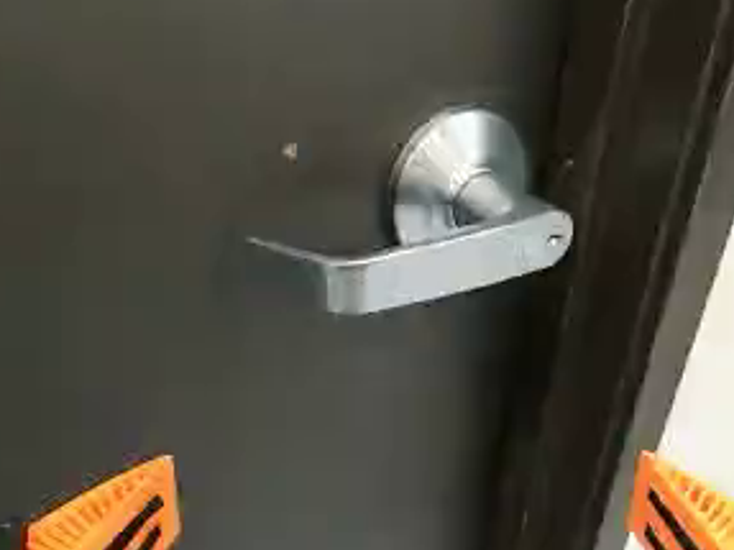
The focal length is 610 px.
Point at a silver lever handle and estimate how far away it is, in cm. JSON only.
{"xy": [474, 231], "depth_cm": 25.0}
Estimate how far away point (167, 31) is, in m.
0.219
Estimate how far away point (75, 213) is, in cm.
22.7
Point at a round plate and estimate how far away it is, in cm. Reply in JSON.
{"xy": [461, 141], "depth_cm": 29.7}
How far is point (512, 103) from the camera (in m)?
0.314
